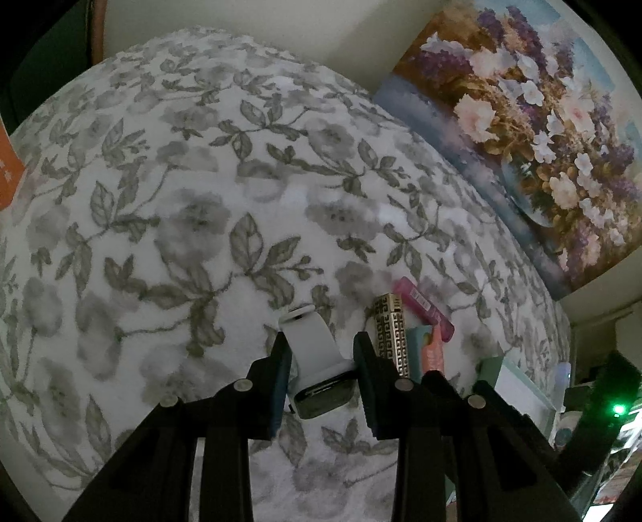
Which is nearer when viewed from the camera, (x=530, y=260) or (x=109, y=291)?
(x=109, y=291)

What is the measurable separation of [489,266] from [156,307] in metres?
0.391

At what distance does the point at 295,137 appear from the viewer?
24.2cm

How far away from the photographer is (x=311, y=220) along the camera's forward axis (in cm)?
21.2

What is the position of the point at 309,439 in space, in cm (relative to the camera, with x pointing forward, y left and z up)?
(15.5, 0.8, -12.1)

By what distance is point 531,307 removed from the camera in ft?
1.049

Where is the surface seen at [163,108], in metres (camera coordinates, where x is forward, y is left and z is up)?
(0.197, 0.184, 0.197)

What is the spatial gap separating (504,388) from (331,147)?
375 mm

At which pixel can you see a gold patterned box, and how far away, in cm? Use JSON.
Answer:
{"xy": [391, 337], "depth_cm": 18.6}

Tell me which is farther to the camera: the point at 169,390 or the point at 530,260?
the point at 530,260

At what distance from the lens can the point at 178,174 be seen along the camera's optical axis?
7.09 inches

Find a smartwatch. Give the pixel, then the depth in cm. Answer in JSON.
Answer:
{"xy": [317, 361], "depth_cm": 10.1}

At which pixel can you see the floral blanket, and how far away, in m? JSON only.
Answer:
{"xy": [181, 201], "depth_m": 0.175}

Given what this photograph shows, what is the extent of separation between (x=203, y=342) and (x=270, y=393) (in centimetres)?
10.0

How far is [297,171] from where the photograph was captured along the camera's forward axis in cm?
22.6

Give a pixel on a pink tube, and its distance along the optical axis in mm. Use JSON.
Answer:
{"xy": [423, 309], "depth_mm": 214}

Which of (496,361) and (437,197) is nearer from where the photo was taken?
(496,361)

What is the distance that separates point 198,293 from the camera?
16.2 cm

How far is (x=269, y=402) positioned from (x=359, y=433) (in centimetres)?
13.7

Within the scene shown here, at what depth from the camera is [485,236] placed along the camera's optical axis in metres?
0.313

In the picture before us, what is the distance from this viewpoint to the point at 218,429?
0.056 m
